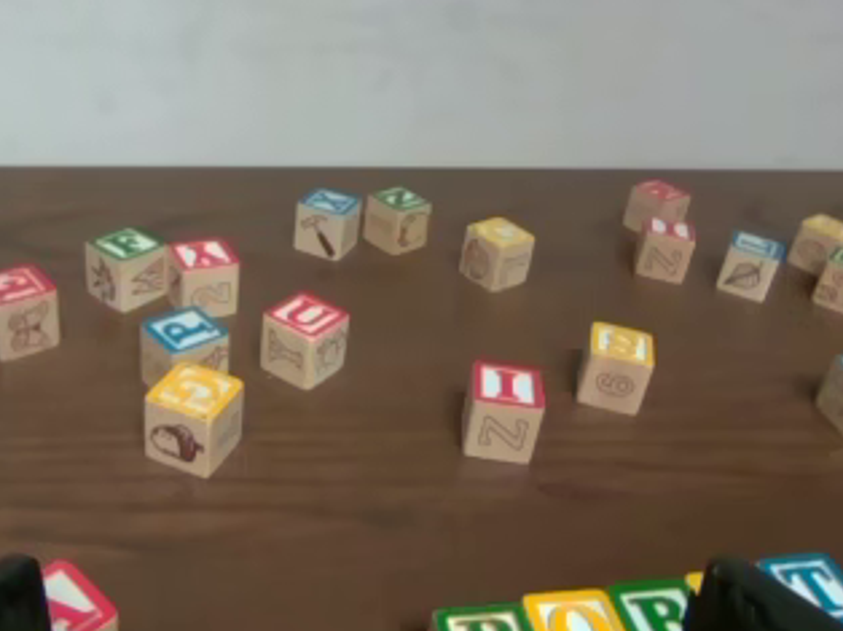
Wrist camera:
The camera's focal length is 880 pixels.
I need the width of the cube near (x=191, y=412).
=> I'd put it at 0.039 m.
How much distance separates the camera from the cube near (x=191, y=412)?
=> It's roughly 0.338 m from the lens.
